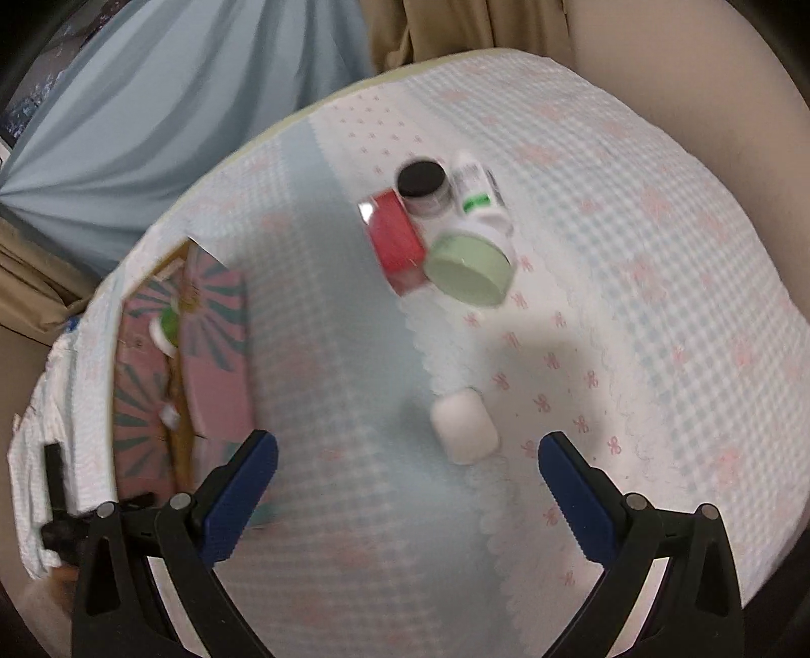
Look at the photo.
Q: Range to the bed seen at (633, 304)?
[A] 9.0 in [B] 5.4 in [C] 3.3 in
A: [A]
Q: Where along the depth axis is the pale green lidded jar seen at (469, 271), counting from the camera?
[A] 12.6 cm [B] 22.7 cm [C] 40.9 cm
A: [B]
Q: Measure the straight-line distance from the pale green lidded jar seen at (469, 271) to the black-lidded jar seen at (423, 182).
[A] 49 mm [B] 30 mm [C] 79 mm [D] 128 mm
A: [D]
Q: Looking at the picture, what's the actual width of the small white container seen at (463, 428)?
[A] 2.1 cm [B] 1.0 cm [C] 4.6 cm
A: [C]
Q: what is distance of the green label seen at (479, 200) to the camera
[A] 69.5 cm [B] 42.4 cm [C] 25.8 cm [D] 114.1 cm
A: [C]
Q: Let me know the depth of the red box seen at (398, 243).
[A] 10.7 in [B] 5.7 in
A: [A]
